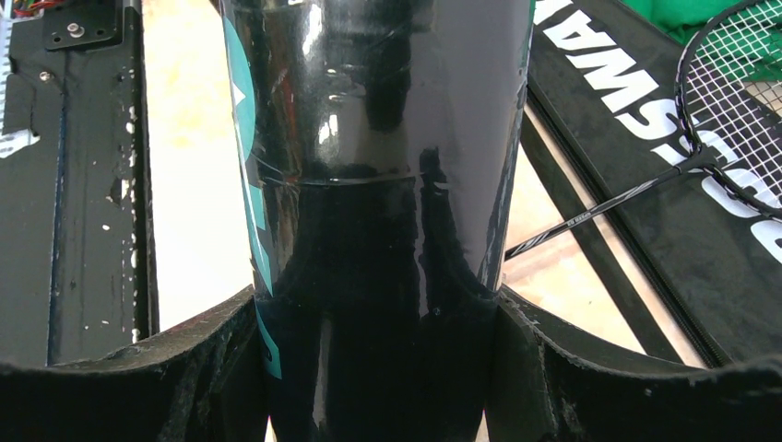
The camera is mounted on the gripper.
Input: If someone pokes the left side of the black tube from the camera's perspective, does it slide farther or closer with respect to the racket? Answer in JSON.
Output: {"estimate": "closer"}
Input: Of the black tube and the racket, how many sit further left in the photo than the racket: one or none? Answer in JSON.
Output: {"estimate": "one"}
